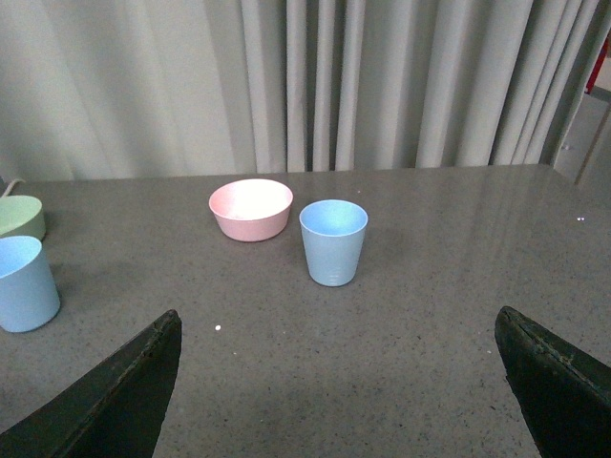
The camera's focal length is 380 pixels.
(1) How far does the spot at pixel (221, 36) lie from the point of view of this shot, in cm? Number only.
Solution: 58.8
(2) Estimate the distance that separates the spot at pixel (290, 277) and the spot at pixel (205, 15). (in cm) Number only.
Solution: 42.0
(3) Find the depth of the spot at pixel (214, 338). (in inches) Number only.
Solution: 15.2
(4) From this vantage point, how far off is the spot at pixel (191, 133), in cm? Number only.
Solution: 67.9
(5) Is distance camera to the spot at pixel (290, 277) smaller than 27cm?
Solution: nope
